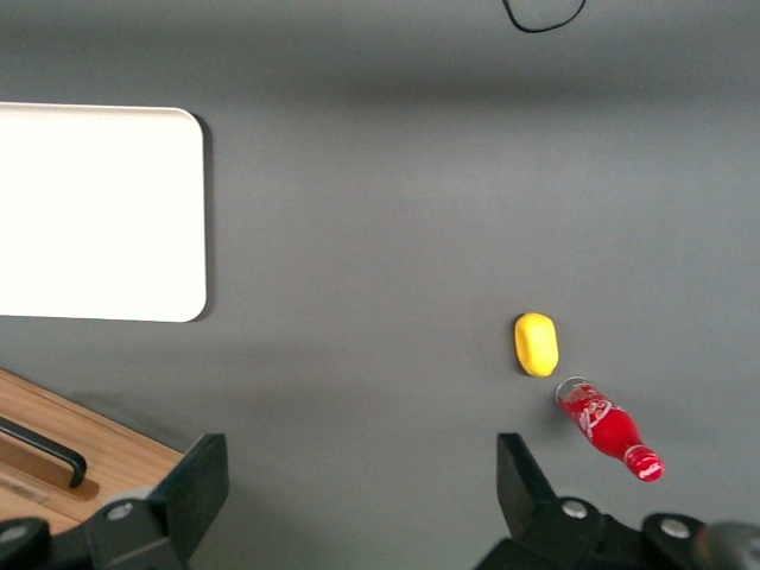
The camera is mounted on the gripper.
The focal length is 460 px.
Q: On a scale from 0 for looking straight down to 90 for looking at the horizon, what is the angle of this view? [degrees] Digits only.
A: 8
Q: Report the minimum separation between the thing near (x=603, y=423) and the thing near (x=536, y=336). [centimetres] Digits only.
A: 3.8
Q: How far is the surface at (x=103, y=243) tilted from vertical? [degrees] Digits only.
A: 90
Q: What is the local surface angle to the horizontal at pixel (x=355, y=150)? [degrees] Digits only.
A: 0
